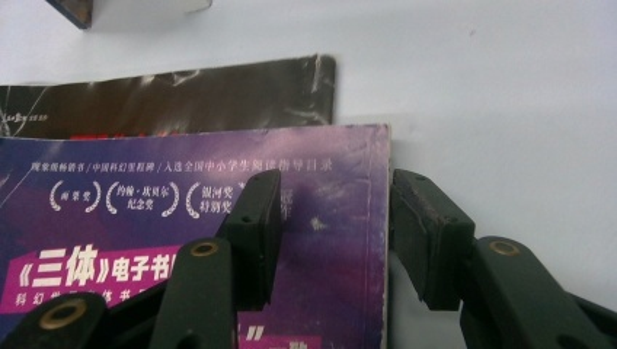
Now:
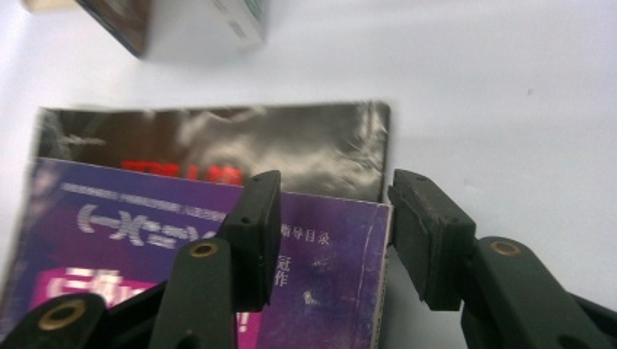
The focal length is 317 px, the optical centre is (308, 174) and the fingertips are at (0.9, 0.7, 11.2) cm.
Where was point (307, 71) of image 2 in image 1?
[254, 31]
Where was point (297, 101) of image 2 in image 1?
[245, 61]
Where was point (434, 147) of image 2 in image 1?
[380, 96]
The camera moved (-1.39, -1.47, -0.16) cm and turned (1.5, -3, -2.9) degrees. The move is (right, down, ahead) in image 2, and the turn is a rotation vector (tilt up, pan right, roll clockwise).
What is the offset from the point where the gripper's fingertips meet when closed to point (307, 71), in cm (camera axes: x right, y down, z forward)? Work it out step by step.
Same point in image 1: (254, 31)
Lens distortion: small
With the camera's turn undone = (254, 31) rotated by (-1.5, 3, 2.9) degrees = (278, 40)
Shift in y = 40 − 71 = -31 px
Pixels from centre = 40 − 174 = -134 px
Depth = (focal length × move down − pixels from centre × move ahead) ÷ shift = (317 × (-1.47) − (-134) × (-0.16)) ÷ (-31) = (-465.99 − 21.44) ÷ (-31) = -487.43 ÷ (-31) = 15.7 cm
Right of the camera = (x − centre x) × depth ÷ focal length = (307 − 308) × 15.7 ÷ 317 = 0.0 cm
Down from the camera = (y − centre y) × depth ÷ focal length = (71 − 174) × 15.7 ÷ 317 = -5.1 cm
From the fingertips = (right, down, depth) − fingertips = (0.0, -5.1, 15.7) − (0.9, 0.7, 11.2) = (-0.9, -5.8, 4.5) cm
Between the fingers? no
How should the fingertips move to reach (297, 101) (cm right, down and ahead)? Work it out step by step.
Same point in image 1: (245, 61)
Lens distortion: small
With the camera's turn undone = (245, 61) rotated by (-1.5, 3, 2.9) degrees = (268, 69)
Shift in y = 69 − 101 = -32 px
Pixels from centre = 69 − 174 = -105 px
Depth = (focal length × move down − pixels from centre × move ahead) ÷ shift = (317 × (-1.47) − (-105) × (-0.16)) ÷ (-32) = (-465.99 − 16.8) ÷ (-32) = -482.79 ÷ (-32) = 15.1 cm
Right of the camera = (x − centre x) × depth ÷ focal length = (297 − 308) × 15.1 ÷ 317 = -0.5 cm
Down from the camera = (y − centre y) × depth ÷ focal length = (101 − 174) × 15.1 ÷ 317 = -3.5 cm
From the fingertips = (right, down, depth) − fingertips = (-0.5, -3.5, 15.1) − (0.9, 0.7, 11.2) = (-1.4, -4.2, 3.9) cm
Between the fingers? no
